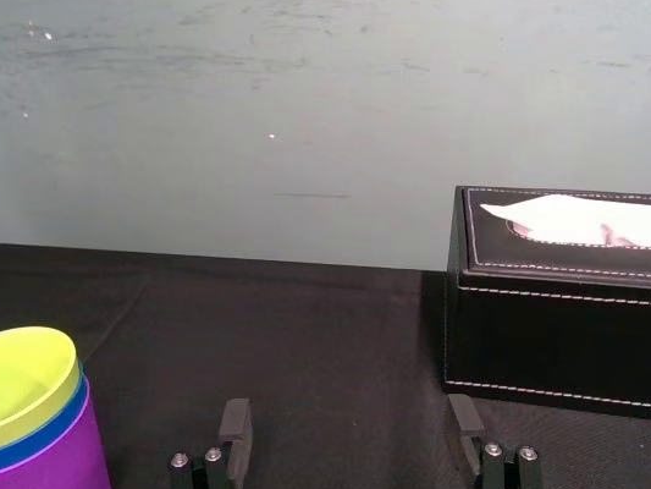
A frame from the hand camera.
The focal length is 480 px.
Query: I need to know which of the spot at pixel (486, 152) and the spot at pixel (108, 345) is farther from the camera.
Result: the spot at pixel (486, 152)
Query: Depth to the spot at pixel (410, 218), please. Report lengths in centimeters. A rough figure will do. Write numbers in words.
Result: seventy-one centimetres
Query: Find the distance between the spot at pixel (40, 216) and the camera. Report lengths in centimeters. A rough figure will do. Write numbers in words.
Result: eighty-five centimetres
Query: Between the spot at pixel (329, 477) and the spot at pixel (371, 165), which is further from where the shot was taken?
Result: the spot at pixel (371, 165)
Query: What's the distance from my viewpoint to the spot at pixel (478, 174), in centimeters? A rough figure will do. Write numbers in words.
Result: sixty-five centimetres
